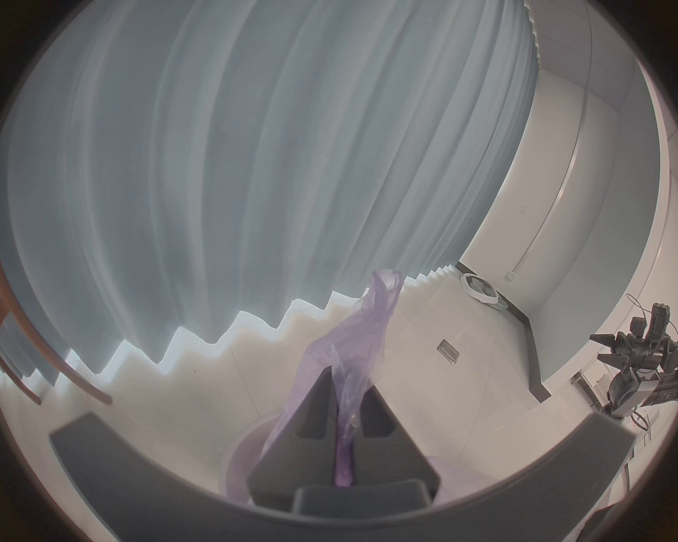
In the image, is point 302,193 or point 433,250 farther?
point 433,250

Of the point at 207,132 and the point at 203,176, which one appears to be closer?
the point at 207,132

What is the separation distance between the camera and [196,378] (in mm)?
383

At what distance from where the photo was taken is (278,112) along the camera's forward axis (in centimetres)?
25.5

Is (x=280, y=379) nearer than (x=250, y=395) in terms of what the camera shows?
No

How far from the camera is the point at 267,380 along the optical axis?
0.471m

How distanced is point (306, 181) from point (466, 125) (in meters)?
0.723

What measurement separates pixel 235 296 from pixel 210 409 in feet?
1.015

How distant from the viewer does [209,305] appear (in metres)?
0.383

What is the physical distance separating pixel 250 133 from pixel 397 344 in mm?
865

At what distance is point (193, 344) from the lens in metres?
0.450

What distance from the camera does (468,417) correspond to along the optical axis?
0.502 metres

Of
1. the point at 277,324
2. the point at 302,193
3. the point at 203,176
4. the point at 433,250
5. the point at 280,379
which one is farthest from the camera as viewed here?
the point at 433,250

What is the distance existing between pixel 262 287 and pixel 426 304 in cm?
99.4

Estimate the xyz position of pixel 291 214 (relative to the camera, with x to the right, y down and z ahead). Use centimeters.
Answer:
(-9.4, -11.4, 35.3)

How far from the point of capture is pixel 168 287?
0.297 meters

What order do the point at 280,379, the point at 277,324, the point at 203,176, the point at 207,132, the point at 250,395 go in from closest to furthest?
1. the point at 207,132
2. the point at 203,176
3. the point at 250,395
4. the point at 280,379
5. the point at 277,324

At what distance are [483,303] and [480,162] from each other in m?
1.184

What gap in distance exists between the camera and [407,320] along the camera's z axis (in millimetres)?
912

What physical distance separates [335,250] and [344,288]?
268mm

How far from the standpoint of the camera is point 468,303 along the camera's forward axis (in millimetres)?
1263

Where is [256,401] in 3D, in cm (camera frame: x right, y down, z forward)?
(-22.1, 35.0, 40.8)

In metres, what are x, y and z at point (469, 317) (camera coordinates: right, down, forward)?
(0.928, 0.325, 1.107)
